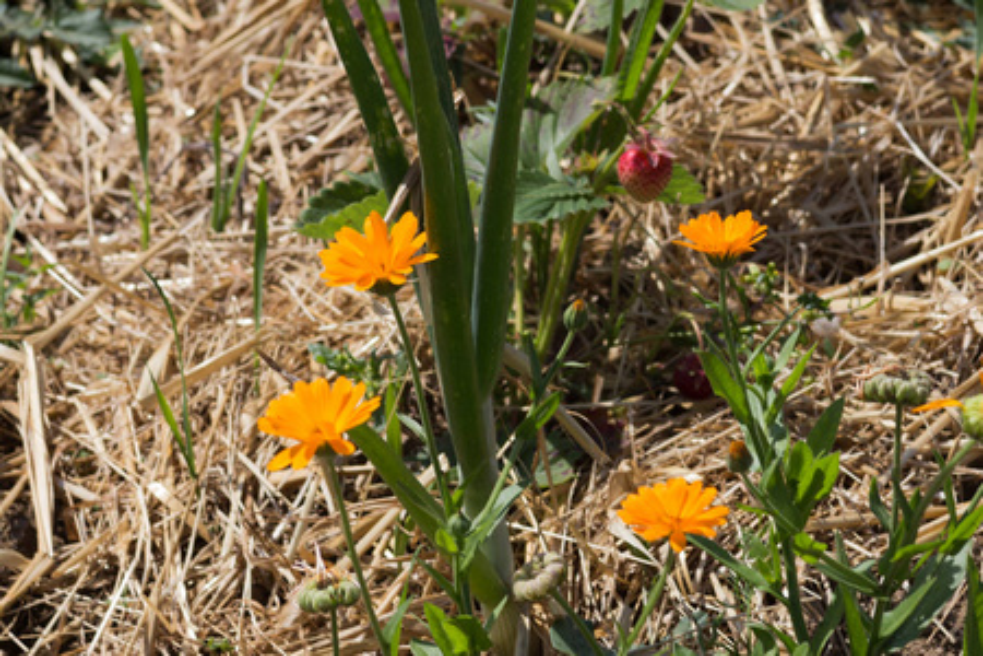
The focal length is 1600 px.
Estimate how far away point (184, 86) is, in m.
1.08
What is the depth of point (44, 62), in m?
1.13
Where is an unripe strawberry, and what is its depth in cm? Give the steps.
Position in the image: (645, 169)
Opposite edges: (641, 202), (649, 136)
Size in pixels = √((649 − 641)² + (202 − 136)²) = 66 px
True size ≈ 3.0 cm
Distance from the camera = focal length × true size / size in pixels = 1600 × 3.0 / 66 = 72.7 cm
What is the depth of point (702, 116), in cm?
90.1
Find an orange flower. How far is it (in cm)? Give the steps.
Position in the image: (315, 418)
Opposite edges: (267, 466), (376, 396)
Size in pixels = √((376 − 267)² + (466 − 396)²) = 130 px
True size ≈ 4.4 cm
Distance from the camera = focal length × true size / size in pixels = 1600 × 4.4 / 130 = 54.2 cm
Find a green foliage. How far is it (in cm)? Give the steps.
Position in the image: (140, 136)
Opposite edges: (125, 36), (147, 246)
Size in pixels = √((147 − 125)² + (246 − 36)²) = 211 px
True size ≈ 11.3 cm
Distance from the camera = focal length × true size / size in pixels = 1600 × 11.3 / 211 = 85.7 cm
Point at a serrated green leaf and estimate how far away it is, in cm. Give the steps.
Position in the image: (553, 197)
Opposite edges: (516, 195), (606, 202)
Size in pixels = √((606 − 516)² + (202 − 195)²) = 90 px
True size ≈ 4.1 cm
Distance from the camera = focal length × true size / size in pixels = 1600 × 4.1 / 90 = 72.9 cm
